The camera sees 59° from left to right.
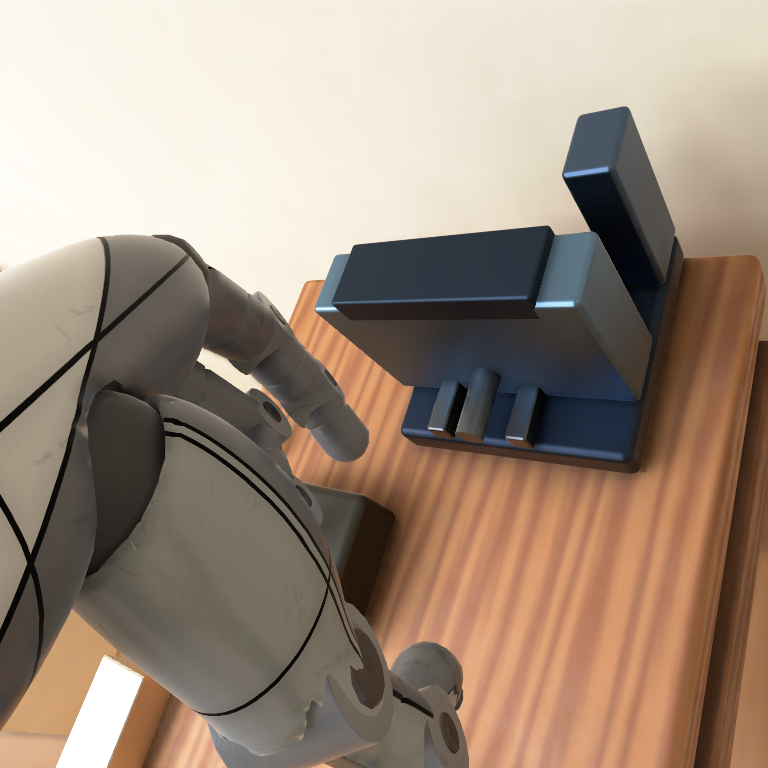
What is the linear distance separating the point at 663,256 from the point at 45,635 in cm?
58.2

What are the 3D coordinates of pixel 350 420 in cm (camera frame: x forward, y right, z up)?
(20.2, -1.0, -1.1)

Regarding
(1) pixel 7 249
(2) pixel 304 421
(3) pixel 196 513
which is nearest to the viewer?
(3) pixel 196 513

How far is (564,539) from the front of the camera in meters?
0.565

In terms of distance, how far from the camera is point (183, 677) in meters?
0.089

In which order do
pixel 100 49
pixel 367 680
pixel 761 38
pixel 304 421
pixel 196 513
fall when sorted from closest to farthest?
1. pixel 196 513
2. pixel 367 680
3. pixel 304 421
4. pixel 761 38
5. pixel 100 49

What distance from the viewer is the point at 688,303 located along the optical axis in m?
0.599

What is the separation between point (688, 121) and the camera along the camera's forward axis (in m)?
0.584

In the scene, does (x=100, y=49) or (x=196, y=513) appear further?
(x=100, y=49)

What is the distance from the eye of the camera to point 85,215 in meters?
1.170

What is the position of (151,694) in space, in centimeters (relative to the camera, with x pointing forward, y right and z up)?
(70.8, -24.4, -32.6)

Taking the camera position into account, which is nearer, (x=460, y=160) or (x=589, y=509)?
(x=589, y=509)

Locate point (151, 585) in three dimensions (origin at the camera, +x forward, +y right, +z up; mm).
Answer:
(82, -28, -24)

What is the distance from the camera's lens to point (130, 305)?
9.9 centimetres

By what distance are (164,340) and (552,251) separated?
1.305 ft

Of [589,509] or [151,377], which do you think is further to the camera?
[589,509]

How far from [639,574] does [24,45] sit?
33.82 inches

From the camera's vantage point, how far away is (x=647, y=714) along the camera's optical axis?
47.6 centimetres

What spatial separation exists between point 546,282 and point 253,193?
0.585 metres

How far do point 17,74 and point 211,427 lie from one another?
0.952 m

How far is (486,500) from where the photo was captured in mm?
622

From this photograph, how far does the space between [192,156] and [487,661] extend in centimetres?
70.9

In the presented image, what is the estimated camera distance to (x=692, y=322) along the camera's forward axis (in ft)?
1.931
